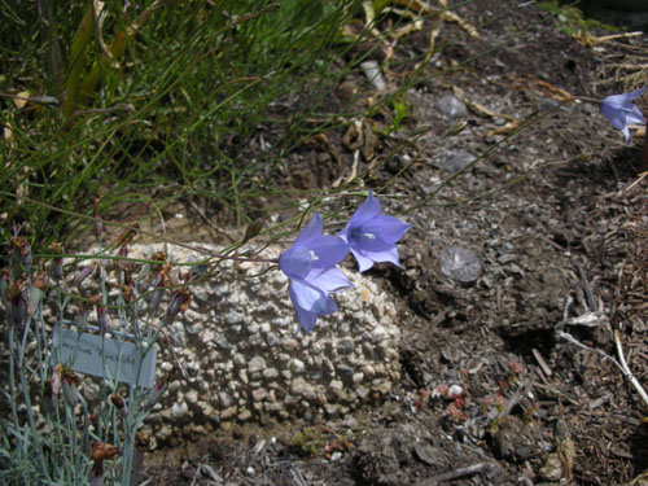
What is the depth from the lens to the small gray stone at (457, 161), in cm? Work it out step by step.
Opposite edges: (440, 160), (474, 159)
True size across the view ~ 3.4 cm
Size in the image = sqrt((474 - 440)**2 + (160 - 159)**2) = 34 px
Focal length ~ 660 px
Depth = focal length * true size / size in the image = 660 * 3.4 / 34 = 66.0 cm
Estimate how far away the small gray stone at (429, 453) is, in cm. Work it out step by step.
Opposite edges: (413, 448), (442, 460)
True size across the view ~ 2.2 cm
Size in the image = sqrt((442 - 413)**2 + (460 - 448)**2) = 31 px
Depth = focal length * true size / size in the image = 660 * 2.2 / 31 = 46.8 cm
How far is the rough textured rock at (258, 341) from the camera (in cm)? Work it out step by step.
Opposite edges: (152, 410), (400, 376)
True size across the view ~ 19.1 cm
Size in the image = sqrt((400 - 152)**2 + (410 - 376)**2) = 250 px
Depth = focal length * true size / size in the image = 660 * 19.1 / 250 = 50.4 cm
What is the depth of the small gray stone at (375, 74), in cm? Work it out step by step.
Opposite edges: (366, 61), (382, 91)
True size across the view ~ 3.7 cm
Size in the image = sqrt((382 - 366)**2 + (91 - 61)**2) = 34 px
Depth = focal length * true size / size in the image = 660 * 3.7 / 34 = 71.8 cm
